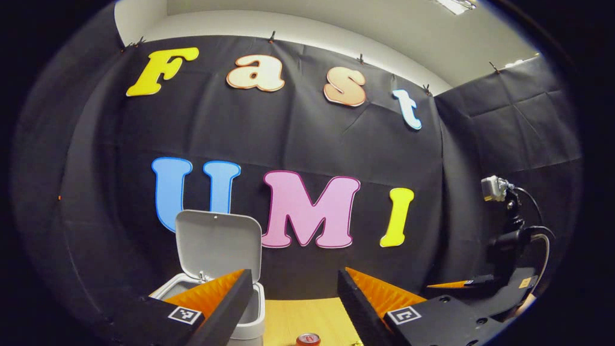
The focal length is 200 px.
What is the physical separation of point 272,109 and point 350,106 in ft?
1.108

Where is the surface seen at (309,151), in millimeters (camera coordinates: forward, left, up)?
(693, -7, 90)

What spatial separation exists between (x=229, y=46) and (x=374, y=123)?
793mm

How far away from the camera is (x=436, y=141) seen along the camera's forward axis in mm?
930

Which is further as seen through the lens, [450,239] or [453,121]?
[453,121]

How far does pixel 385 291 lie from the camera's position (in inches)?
3.57

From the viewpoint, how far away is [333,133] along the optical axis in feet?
2.398

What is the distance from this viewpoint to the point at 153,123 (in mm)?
530

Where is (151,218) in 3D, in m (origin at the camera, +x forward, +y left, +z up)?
(0.522, 0.582, -0.183)

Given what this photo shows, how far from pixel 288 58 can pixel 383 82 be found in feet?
1.733

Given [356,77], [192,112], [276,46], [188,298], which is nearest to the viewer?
[188,298]

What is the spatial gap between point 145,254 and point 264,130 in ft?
2.508

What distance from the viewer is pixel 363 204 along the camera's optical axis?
2.408ft

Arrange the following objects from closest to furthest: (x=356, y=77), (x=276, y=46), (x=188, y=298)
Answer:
(x=188, y=298), (x=276, y=46), (x=356, y=77)

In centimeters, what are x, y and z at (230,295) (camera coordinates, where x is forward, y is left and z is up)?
(8.8, 4.6, -8.5)

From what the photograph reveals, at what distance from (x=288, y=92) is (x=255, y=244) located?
62.8 cm

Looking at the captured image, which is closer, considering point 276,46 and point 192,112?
point 192,112

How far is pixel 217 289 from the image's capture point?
0.308ft

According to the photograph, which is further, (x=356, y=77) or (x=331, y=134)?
(x=356, y=77)

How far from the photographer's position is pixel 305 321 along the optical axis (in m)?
0.516

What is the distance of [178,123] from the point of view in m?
0.565

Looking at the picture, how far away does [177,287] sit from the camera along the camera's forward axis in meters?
0.290

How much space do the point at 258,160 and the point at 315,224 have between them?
33.0 cm
